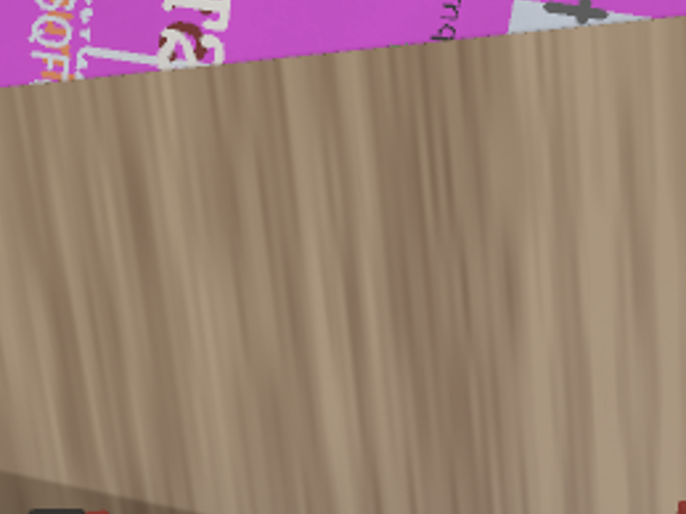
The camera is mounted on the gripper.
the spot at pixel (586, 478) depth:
28.6 cm
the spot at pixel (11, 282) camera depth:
27.2 cm
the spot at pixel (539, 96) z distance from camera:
26.0 cm
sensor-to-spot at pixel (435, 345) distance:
27.6 cm
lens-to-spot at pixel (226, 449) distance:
28.4 cm
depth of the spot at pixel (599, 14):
25.5 cm
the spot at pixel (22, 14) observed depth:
25.6 cm
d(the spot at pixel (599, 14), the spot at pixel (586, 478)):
8.9 cm
